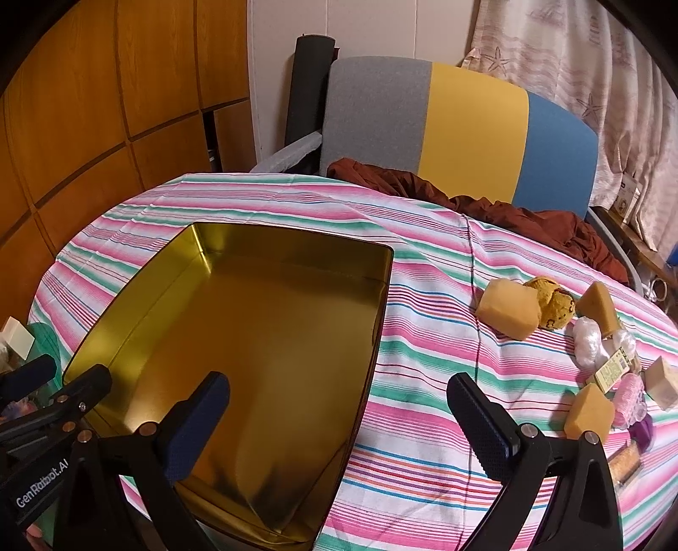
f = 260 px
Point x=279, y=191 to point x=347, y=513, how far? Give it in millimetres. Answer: Just about 493 mm.
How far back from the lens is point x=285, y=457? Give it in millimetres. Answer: It's 170 mm away.
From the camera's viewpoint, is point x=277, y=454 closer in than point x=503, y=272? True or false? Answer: true
